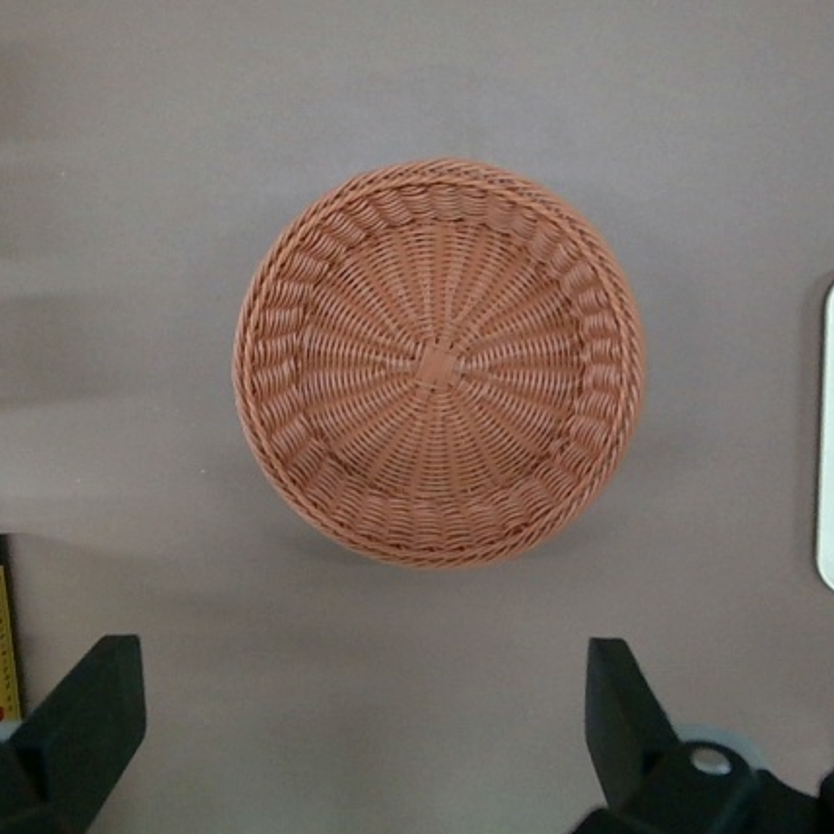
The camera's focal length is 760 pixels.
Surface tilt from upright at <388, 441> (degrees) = 88
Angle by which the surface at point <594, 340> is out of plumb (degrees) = 35
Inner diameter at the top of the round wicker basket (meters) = 0.272
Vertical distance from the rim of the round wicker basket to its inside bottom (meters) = 0.046
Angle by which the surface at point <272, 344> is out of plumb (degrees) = 34
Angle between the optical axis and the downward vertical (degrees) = 10
